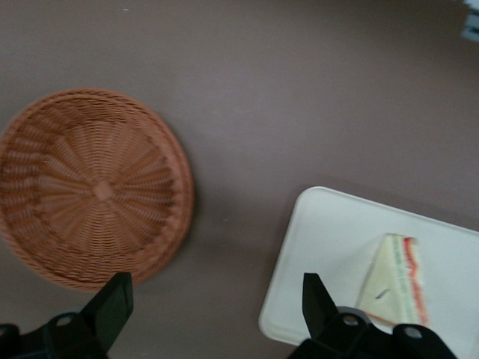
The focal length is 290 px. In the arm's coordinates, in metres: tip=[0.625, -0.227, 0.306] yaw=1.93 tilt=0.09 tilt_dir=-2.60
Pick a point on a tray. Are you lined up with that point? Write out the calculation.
Tray: pixel (322, 232)
Where the gripper would land: (236, 200)
Offset right in the picture ≈ 0.138 m
Offset up in the picture ≈ -0.054 m
Picture right, in the arm's axes = (cos(yaw), sin(yaw)) = (cos(1.93), sin(1.93)) = (-0.352, 0.936)
Picture up, in the arm's axes = (-sin(yaw), cos(yaw)) = (-0.936, -0.352)
Move = offset right × picture right + offset up × picture up = 0.138 × (-0.352, 0.936) + (-0.054) × (-0.936, -0.352) = (0.002, 0.148) m
Goal = tip + move = (0.625, -0.227) + (0.002, 0.148) = (0.627, -0.079) m
Length of the move = √(0.002² + 0.148²) = 0.148 m
Lined up (within 0.02 m)? 0.148 ≥ 0.02, so no
